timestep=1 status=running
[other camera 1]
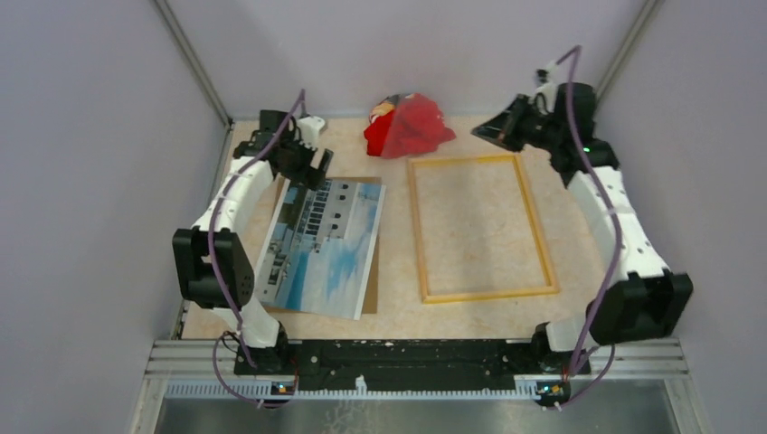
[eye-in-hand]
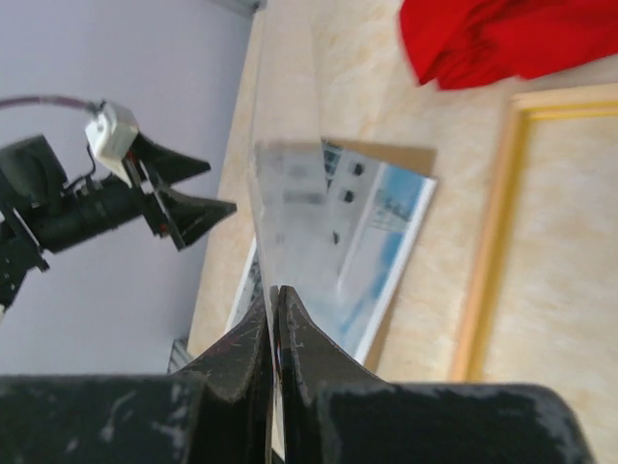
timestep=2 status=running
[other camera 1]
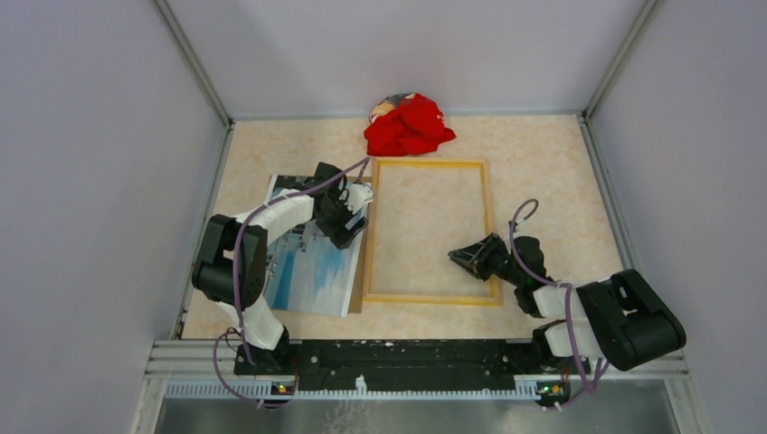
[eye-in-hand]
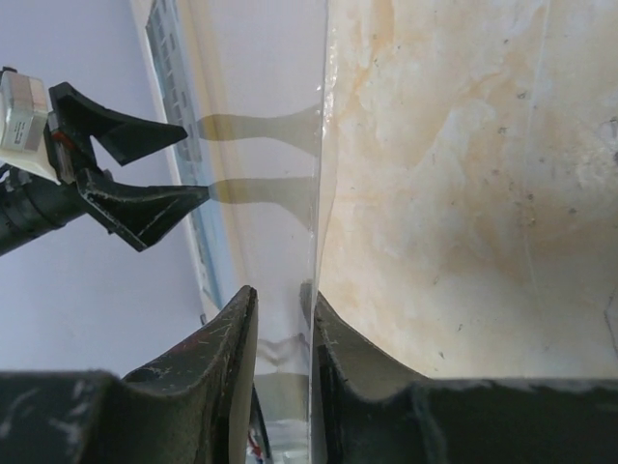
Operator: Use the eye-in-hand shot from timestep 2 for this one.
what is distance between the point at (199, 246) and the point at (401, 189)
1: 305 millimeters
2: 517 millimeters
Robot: 2
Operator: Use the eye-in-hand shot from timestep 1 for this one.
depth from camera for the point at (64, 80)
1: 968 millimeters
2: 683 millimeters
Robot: 2
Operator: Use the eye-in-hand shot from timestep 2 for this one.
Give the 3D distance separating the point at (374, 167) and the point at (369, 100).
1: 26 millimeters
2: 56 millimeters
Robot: 1
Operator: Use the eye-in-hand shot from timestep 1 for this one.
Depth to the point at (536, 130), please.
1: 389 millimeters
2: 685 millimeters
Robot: 1
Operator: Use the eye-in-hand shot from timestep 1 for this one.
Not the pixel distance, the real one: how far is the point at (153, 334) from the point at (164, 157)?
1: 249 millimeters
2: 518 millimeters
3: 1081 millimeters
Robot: 2
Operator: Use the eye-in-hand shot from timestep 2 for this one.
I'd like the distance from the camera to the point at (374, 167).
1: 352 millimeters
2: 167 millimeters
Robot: 2
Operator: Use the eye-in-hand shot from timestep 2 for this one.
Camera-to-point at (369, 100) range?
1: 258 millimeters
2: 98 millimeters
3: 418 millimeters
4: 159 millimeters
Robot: 4
